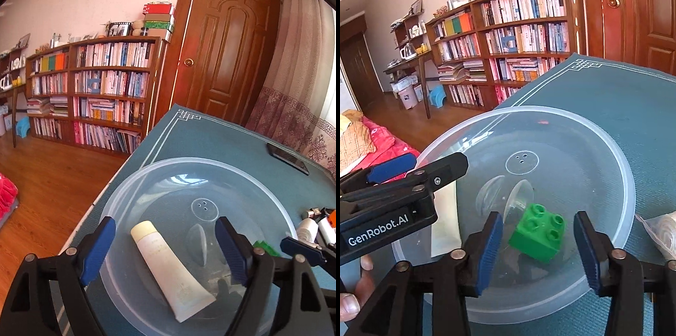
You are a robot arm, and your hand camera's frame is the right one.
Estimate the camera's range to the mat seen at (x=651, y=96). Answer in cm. It's roughly 24.9cm from the lens.
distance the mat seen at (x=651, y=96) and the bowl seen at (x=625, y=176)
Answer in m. Straight line: 0.230m.
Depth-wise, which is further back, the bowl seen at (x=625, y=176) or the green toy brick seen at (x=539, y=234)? Looks like the bowl.
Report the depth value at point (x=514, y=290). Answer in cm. Depth: 12.2cm.
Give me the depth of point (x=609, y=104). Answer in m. 0.255m.
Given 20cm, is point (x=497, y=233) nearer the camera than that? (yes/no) Yes.
